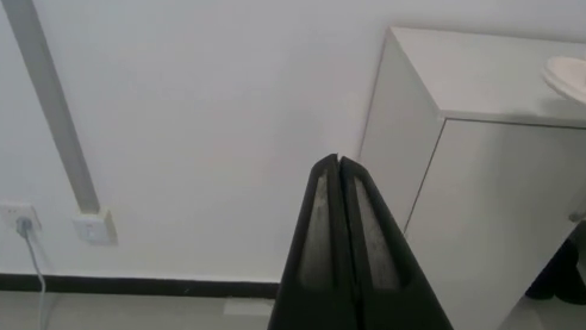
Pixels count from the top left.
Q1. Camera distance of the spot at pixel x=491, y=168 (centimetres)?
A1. 51.2 cm

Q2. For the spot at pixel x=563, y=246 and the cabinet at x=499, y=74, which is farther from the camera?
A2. the spot at pixel x=563, y=246

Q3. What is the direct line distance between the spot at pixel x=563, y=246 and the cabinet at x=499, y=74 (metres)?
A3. 0.577 m

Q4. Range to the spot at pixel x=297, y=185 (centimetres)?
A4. 93.1 cm

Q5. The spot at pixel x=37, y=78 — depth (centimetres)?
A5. 74.1 cm

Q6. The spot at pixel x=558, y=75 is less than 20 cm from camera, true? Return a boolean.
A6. false

